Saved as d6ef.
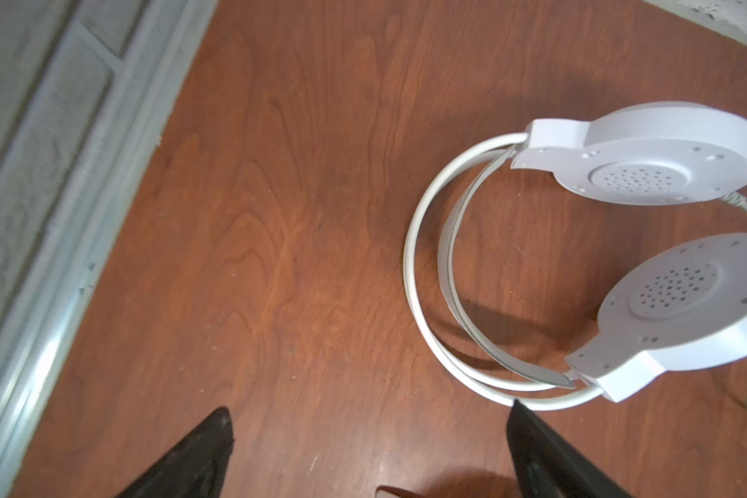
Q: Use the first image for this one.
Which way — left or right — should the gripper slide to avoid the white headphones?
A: Left.
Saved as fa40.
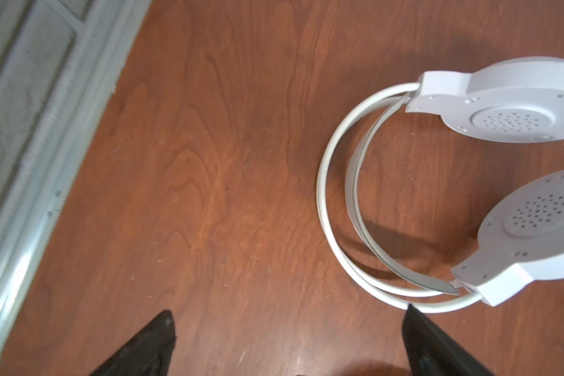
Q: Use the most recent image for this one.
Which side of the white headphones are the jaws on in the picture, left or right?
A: Left.
